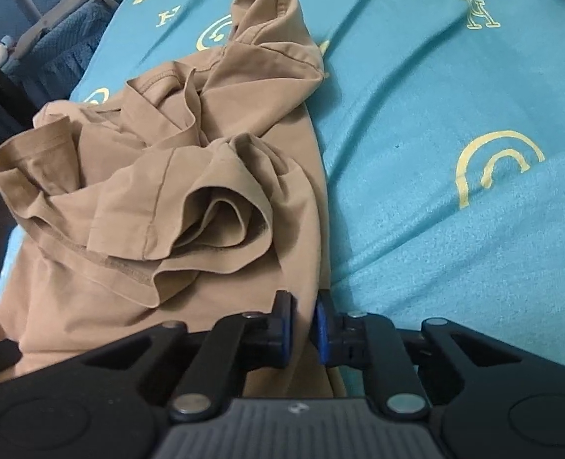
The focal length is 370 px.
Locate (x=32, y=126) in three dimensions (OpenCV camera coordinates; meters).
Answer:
(-0.658, -0.258, 0.765)

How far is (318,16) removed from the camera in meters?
0.319

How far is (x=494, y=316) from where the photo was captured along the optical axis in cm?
14.8

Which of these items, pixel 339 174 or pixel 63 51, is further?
pixel 63 51

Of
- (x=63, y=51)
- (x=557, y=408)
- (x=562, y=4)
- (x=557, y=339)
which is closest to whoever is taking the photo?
(x=557, y=408)

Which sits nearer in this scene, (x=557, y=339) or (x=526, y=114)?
(x=557, y=339)

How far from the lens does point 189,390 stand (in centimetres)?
6.3

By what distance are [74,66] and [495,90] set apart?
112.1 centimetres

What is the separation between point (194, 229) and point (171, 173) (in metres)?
0.038

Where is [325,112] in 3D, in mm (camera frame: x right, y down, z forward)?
(30, -83, 249)

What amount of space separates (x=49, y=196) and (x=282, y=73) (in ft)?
0.621

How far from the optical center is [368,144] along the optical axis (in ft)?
0.728

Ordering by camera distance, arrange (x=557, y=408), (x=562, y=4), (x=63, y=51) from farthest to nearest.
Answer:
1. (x=63, y=51)
2. (x=562, y=4)
3. (x=557, y=408)

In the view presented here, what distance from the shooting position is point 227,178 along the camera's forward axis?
0.505 feet

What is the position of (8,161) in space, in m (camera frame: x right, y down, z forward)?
(-0.206, -0.048, 0.214)

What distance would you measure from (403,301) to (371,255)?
2.9 cm

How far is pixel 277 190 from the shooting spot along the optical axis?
0.570 ft

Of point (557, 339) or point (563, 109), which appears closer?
point (557, 339)

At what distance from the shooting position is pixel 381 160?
213 mm

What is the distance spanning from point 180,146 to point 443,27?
0.241m

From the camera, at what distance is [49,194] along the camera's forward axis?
228 mm

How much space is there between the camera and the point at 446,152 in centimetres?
20.1
